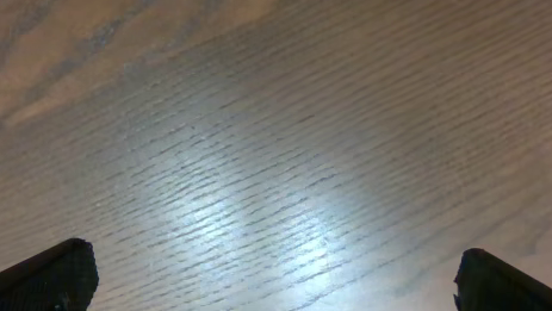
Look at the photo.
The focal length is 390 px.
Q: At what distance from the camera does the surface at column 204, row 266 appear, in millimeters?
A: 225 millimeters
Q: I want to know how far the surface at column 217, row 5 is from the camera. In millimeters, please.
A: 166 millimeters
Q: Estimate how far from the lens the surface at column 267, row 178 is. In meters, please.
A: 0.202 meters
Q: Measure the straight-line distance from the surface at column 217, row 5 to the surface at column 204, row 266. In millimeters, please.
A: 143 millimeters
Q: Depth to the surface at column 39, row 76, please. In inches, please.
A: 7.0 inches
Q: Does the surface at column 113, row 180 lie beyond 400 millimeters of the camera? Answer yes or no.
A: No
